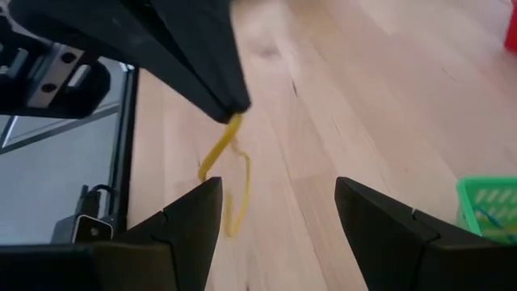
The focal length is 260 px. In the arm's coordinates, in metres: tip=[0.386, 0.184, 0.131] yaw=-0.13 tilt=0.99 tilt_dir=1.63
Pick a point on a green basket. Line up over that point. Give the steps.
Green basket: at (485, 192)
Going straight down, the gripper lands at: (316, 259)
Offset right in the picture ≈ 0.121 m
Offset up in the picture ≈ 0.027 m
Picture right, in the arm's axes = (cos(yaw), sin(yaw)) = (cos(-0.13), sin(-0.13)) = (0.992, -0.130)
Picture up, in the arm's axes = (-sin(yaw), cos(yaw)) = (0.130, 0.992)
Move = offset right · picture right + offset up · picture up = 0.121 · (0.992, -0.130) + 0.027 · (0.130, 0.992) = (0.124, 0.011) m
Goal = tip + move = (0.386, 0.184) + (0.124, 0.011) = (0.510, 0.195) m
Distance to move = √(0.124² + 0.011²) = 0.124 m
Lined up to begin with (within 0.02 m)? 0.124 ≥ 0.02, so no
